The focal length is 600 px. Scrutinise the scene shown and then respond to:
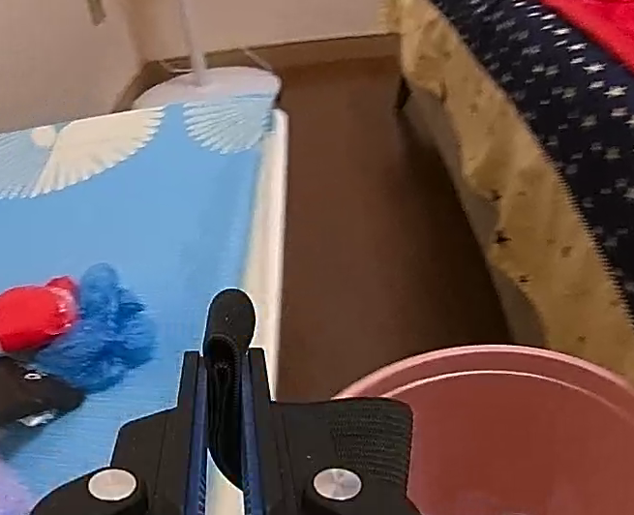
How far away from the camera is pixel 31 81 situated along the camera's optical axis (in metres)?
0.974

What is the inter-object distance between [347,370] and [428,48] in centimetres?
48.8

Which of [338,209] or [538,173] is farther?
[338,209]

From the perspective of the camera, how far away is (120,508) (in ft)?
0.231

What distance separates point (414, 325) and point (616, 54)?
55.7cm

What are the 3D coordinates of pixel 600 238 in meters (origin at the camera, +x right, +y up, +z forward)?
(0.199, 0.011, 0.382)

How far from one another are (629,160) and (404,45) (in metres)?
0.675

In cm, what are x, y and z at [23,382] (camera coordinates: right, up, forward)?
(-17.4, -7.8, 32.2)

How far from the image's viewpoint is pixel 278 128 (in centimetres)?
61.6

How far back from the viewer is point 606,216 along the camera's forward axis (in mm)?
371

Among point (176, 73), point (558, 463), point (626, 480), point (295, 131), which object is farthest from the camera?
point (176, 73)

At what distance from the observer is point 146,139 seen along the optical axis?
61.6 centimetres

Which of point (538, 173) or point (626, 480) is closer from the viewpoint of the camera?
point (626, 480)

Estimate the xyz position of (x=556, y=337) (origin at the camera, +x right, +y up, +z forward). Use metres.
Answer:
(0.205, -0.068, 0.476)

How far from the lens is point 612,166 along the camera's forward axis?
1.183 feet

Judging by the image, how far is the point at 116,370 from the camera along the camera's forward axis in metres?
0.346

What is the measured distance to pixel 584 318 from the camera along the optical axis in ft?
1.368

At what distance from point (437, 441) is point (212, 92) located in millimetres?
1257

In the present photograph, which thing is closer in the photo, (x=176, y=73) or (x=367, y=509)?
(x=367, y=509)

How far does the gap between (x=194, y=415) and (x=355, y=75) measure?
1.609 metres

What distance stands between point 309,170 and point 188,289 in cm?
86.3

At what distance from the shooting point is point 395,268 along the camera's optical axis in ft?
3.228

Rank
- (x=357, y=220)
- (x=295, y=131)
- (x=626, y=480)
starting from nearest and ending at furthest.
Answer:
(x=626, y=480) < (x=357, y=220) < (x=295, y=131)
